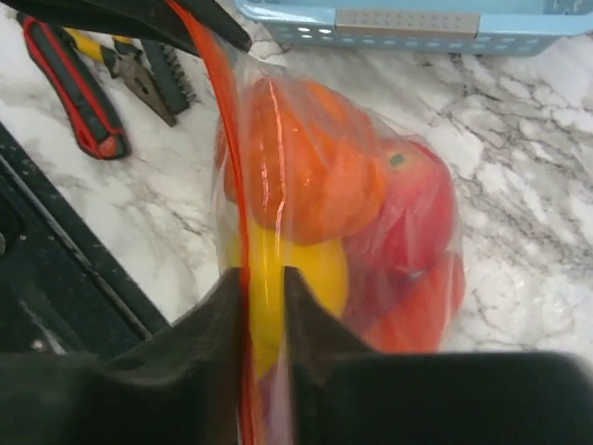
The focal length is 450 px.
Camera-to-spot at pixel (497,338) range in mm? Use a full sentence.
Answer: The spot at pixel (497,338) lies at roughly 329mm from the camera.
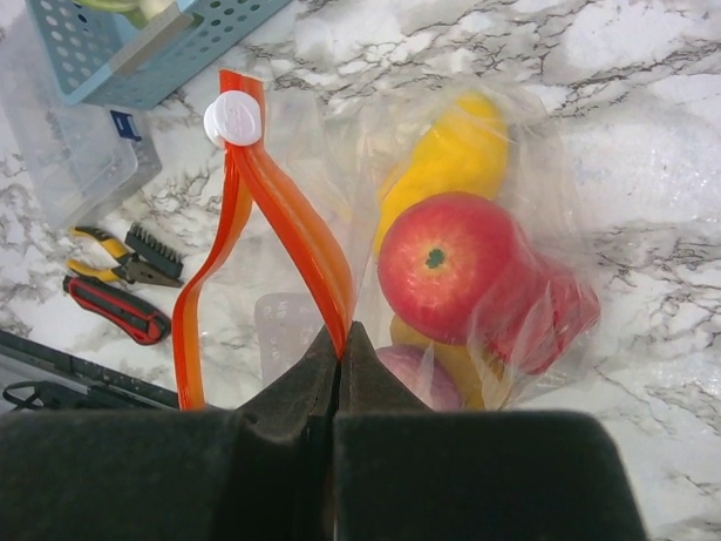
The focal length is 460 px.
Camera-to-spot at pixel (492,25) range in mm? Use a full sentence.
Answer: The spot at pixel (492,25) lies at roughly 312mm from the camera.
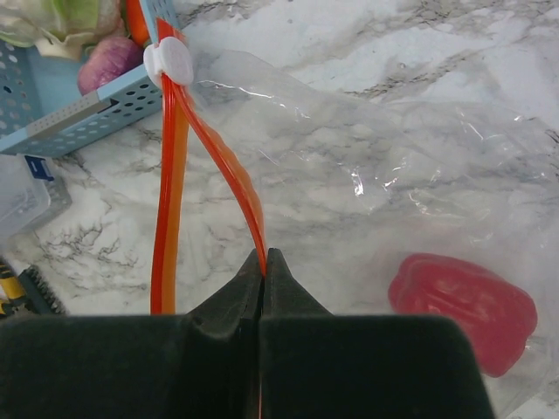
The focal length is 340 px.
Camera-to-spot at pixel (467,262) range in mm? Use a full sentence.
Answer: The spot at pixel (467,262) lies at roughly 280mm from the camera.
